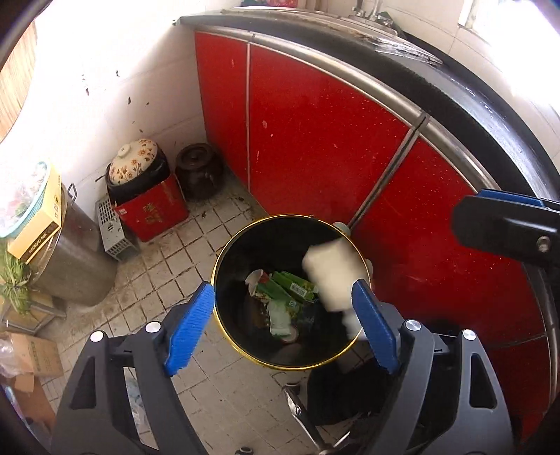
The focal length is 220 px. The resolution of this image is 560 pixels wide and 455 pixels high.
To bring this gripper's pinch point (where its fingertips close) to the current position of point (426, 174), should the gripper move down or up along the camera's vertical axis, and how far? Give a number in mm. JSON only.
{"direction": "up", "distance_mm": 105}

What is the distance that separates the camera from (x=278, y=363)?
254 mm

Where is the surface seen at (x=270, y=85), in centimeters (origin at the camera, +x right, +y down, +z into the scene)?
(-2.1, -30.1, 38.7)

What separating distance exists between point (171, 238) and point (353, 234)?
75.1 centimetres

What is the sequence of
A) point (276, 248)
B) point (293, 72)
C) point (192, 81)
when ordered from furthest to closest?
point (192, 81), point (276, 248), point (293, 72)

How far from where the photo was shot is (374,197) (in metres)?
0.34

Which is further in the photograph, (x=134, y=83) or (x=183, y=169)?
(x=183, y=169)

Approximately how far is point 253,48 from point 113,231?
79.9cm

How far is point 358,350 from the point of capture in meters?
0.68

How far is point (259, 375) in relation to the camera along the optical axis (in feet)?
2.06

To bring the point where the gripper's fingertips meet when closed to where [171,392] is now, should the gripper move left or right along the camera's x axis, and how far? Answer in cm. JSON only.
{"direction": "left", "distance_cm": 3.2}

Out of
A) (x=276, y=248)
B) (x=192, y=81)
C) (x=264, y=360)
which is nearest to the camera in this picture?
(x=264, y=360)

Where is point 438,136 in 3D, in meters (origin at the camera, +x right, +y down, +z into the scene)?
(0.188, -0.107, 0.187)

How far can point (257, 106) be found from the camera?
1.540 ft

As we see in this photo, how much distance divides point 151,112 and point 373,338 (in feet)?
3.09

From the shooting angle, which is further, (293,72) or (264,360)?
(293,72)

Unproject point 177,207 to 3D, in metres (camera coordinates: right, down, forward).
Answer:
(-0.418, -0.081, 0.805)

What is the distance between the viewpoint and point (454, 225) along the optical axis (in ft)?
0.73

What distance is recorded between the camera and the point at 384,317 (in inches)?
3.08

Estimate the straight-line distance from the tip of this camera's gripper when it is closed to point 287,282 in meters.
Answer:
0.34

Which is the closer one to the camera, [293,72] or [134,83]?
[293,72]

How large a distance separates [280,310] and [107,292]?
0.79 meters

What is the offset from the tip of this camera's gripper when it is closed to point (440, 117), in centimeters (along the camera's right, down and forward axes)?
(15.8, -14.3, 1.6)

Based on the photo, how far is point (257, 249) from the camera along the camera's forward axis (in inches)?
16.36

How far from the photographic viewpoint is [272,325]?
466 mm

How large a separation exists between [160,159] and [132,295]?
22.08 inches

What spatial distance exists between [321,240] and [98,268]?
83.4cm
